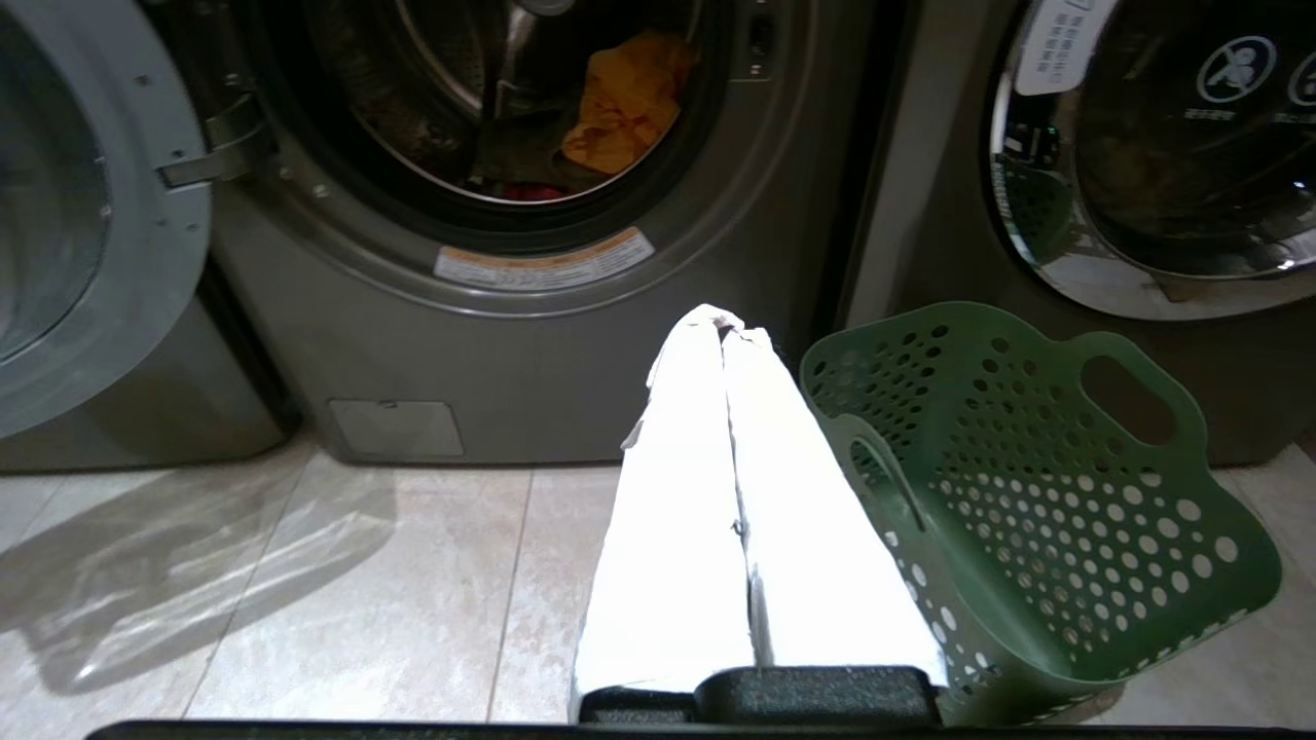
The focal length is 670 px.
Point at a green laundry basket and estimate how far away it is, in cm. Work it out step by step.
Position in the image: (1085, 558)
Endpoints: (968, 303), (1128, 678)
Apparent size = √((1128 − 968)² + (678 − 303)²) = 408 px
Real size ≈ 38.9 cm
Depth = focal length × real size / apparent size = 670 × 38.9 / 408 = 63.9 cm
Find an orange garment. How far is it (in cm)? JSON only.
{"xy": [637, 70], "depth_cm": 82.9}
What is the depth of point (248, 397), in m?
0.872
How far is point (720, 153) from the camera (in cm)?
64.8
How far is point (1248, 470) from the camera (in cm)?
91.7
